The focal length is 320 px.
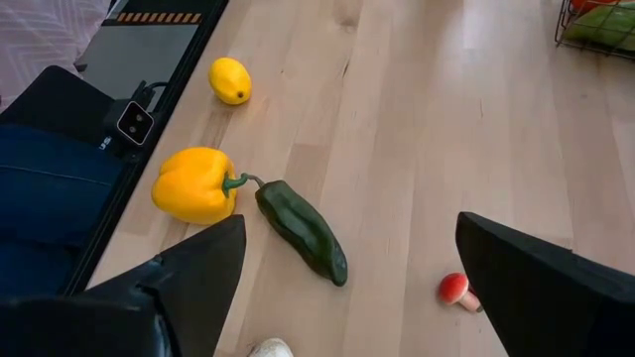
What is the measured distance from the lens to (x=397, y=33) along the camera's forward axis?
453 millimetres

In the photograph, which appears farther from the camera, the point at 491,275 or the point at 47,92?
the point at 47,92

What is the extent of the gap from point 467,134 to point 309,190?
0.611 ft

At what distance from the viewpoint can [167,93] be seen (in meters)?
0.465

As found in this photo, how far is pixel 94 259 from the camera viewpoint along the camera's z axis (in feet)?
1.192

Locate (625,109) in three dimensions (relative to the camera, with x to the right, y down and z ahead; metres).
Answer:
(0.326, -0.073, 0.337)

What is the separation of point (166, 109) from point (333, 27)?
27.3 centimetres

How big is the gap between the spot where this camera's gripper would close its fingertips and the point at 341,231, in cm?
21.9

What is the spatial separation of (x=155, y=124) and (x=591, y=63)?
546 mm

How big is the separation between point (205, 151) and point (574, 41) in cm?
45.8

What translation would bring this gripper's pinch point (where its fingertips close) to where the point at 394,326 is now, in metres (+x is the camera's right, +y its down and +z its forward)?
(0.056, 0.108, 0.166)

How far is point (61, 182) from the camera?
454mm

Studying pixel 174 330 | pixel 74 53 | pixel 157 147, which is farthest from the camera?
pixel 74 53

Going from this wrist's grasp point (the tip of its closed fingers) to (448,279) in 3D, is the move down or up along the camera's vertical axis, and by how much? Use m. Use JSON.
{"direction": "down", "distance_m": 0.067}

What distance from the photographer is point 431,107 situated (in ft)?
1.246

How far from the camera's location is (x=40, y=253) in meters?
0.450

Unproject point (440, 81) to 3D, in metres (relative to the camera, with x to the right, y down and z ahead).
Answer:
(0.153, -0.120, 0.397)

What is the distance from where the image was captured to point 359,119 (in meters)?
0.389

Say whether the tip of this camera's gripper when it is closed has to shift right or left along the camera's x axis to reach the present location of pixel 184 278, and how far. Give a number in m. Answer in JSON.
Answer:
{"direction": "left", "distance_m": 0.039}

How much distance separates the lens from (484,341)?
25.8 cm

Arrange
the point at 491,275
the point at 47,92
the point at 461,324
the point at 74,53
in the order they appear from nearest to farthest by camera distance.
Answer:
the point at 491,275 < the point at 461,324 < the point at 47,92 < the point at 74,53

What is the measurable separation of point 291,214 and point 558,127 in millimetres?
297

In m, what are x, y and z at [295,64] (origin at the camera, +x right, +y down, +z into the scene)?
(-0.031, -0.161, 0.455)

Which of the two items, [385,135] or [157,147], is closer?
[385,135]

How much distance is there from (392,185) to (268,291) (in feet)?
0.538

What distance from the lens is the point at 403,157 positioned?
13.91 inches
